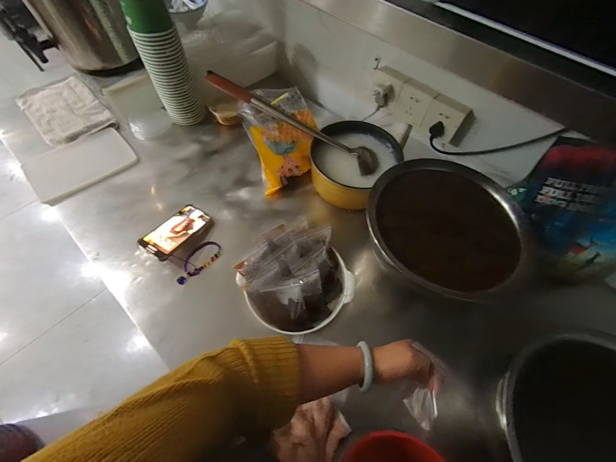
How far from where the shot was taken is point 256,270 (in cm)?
55.2

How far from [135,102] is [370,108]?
689mm

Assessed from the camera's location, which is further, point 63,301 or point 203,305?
point 63,301

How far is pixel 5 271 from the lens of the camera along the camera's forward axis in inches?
50.53

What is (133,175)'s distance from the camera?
2.396 ft

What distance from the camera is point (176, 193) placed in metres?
0.719

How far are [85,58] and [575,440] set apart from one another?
1.412 metres

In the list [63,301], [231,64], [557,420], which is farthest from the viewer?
[63,301]

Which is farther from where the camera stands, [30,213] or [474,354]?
[30,213]

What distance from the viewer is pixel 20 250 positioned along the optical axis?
4.308ft

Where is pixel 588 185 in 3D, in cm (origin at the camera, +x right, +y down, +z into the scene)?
(48.6, -7.8, 45.6)

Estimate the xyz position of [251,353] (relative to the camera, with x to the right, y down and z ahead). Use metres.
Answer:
(-0.067, 0.145, 0.311)

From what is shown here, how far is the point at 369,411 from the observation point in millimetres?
449

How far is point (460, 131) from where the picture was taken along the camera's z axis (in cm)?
66.9

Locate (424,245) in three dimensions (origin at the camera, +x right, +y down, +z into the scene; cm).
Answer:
(27.6, 3.4, 62.6)

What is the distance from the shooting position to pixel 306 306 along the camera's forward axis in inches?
20.97

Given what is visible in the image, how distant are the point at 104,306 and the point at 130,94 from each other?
98.4cm

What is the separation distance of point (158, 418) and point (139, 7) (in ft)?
2.632

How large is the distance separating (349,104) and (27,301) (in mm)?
1701

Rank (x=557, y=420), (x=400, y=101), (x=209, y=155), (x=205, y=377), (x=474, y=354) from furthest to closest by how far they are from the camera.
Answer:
(x=209, y=155) → (x=400, y=101) → (x=474, y=354) → (x=557, y=420) → (x=205, y=377)

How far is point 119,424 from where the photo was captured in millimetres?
192

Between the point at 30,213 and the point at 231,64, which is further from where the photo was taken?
the point at 30,213

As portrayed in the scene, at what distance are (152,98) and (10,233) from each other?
55.31 inches
